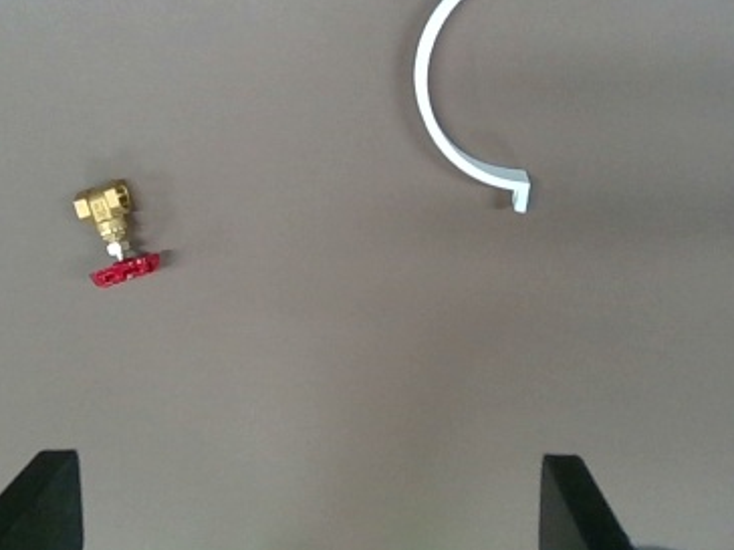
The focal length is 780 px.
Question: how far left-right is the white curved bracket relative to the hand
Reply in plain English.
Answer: I'd say 11.4 centimetres to the right.

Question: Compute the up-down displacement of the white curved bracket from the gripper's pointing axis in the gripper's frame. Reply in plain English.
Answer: 4.4 centimetres up relative to the gripper axis.

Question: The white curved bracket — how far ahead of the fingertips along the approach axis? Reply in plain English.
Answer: About 41.1 centimetres, forward only.

